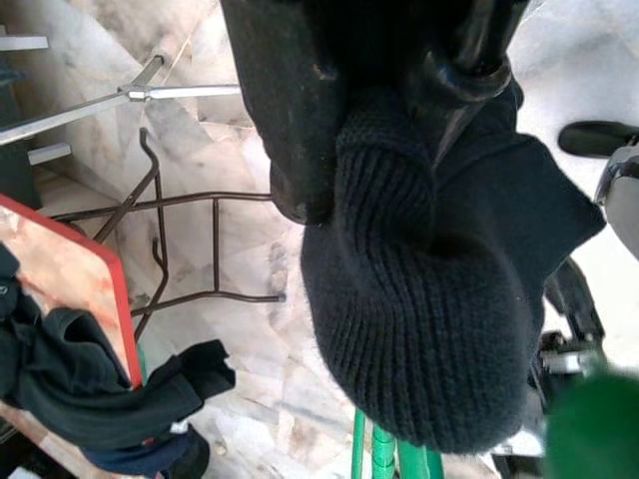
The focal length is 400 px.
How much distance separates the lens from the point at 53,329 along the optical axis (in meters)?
0.631

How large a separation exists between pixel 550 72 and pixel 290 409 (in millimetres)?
1451

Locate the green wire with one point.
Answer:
(384, 454)

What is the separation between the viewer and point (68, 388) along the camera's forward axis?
0.639 metres

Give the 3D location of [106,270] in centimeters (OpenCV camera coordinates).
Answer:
(-27.5, 3.1, 50.9)

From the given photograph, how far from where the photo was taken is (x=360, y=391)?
6.2cm

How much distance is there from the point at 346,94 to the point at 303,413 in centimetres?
169.8

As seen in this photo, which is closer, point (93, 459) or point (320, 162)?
point (320, 162)

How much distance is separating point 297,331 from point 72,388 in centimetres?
82.5

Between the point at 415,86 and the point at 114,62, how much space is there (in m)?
1.412

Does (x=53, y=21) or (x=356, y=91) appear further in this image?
(x=53, y=21)

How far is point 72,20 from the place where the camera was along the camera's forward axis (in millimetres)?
1197

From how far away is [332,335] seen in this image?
0.065m

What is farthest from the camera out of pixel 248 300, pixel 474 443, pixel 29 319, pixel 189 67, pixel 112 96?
pixel 248 300

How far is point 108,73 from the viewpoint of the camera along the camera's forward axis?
4.030 ft

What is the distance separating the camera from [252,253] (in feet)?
4.270

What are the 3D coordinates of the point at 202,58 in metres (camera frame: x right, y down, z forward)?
(-0.311, -0.501, 1.045)

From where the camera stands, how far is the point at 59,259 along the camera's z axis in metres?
0.550
